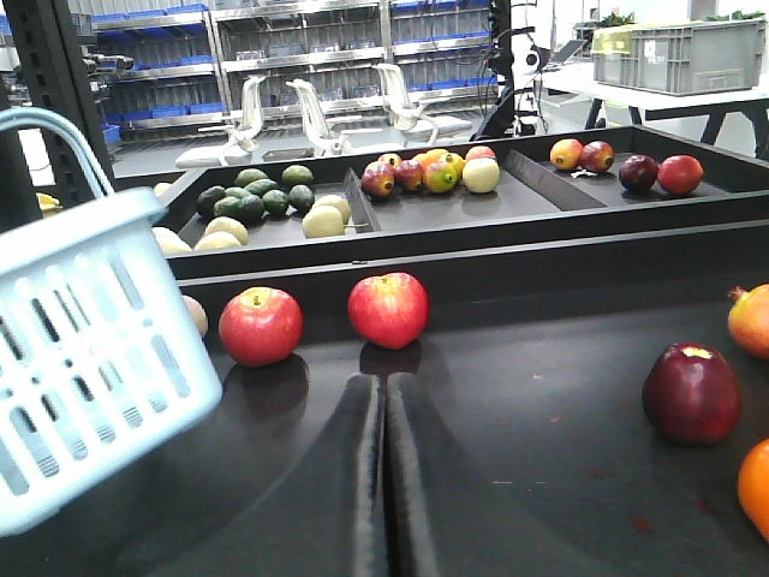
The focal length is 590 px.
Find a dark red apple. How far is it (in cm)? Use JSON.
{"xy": [639, 168], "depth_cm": 121.3}
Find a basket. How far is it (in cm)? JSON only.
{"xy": [132, 378], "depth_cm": 39.2}
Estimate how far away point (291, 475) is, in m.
0.08
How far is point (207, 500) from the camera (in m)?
0.52
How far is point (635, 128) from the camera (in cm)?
160.5
